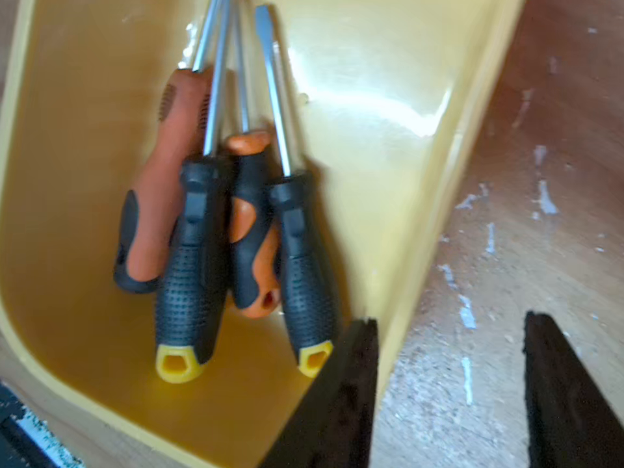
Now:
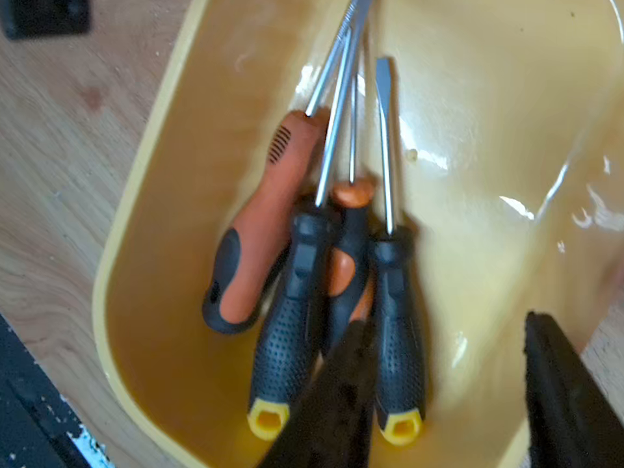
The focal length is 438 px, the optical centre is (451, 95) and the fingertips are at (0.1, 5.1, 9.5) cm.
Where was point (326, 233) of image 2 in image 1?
[214, 179]
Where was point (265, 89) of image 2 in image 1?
[151, 51]
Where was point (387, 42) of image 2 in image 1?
out of view
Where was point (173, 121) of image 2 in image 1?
[34, 80]
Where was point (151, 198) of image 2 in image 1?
[26, 161]
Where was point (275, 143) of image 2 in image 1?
[164, 102]
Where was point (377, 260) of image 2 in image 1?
[275, 203]
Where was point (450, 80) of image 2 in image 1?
[333, 20]
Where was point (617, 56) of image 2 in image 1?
out of view
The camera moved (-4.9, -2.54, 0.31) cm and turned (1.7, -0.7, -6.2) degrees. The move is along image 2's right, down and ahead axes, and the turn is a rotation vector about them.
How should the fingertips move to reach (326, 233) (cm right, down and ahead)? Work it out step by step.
Match in image 1: (214, 179)
Lens distortion: small
Corrected for the turn = (214, 179) rotated by (-1.7, 0.7, 6.2) degrees = (211, 166)
Disparity in x = 211 − 326 = -115 px
Pixels from centre = 211 − 451 = -240 px
Depth = (focal length × move right − pixels from centre × move ahead) / disparity = (438 × (-4.9) − (-240) × 0.31) / (-115) = (-2146.2 − (-74.4)) / (-115) = -2071.8 / (-115) = 18.0 cm
Right of the camera ≈ -5.2 cm
Down from the camera ≈ 5.3 cm
Offset = (right, down, depth) − fingertips = (-5.2, 5.3, 18.0) − (0.1, 5.1, 9.5) = (-5.3, 0.2, 8.5) cm
Is that point where the fingertips would close? no
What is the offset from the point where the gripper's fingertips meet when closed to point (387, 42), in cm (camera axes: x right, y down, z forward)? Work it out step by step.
Match in image 1: out of view, so can't triangulate
Depth ≈ 20.0 cm
Right of the camera ≈ -2.9 cm
Down from the camera ≈ -2.2 cm
Offset = (right, down, depth) − fingertips = (-2.9, -2.2, 20.0) − (0.1, 5.1, 9.5) = (-3.0, -7.3, 10.5) cm
Is that point where the fingertips would close? no
